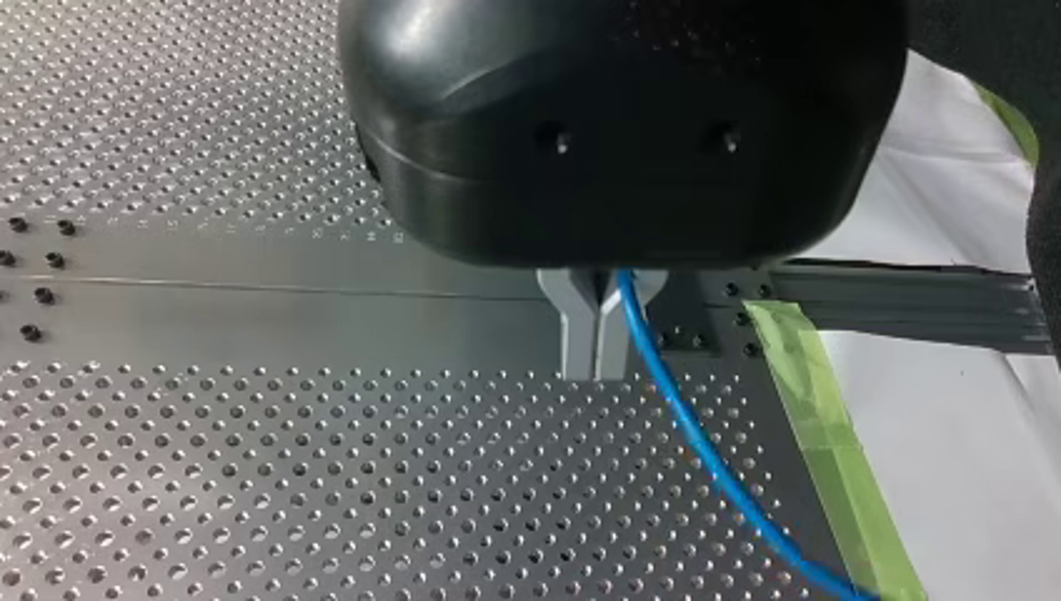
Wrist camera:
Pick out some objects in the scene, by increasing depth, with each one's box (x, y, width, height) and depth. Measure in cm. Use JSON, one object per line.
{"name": "green tape", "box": [746, 300, 180, 301], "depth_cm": 52.6}
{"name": "green tape", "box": [973, 83, 65, 82], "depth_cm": 88.7}

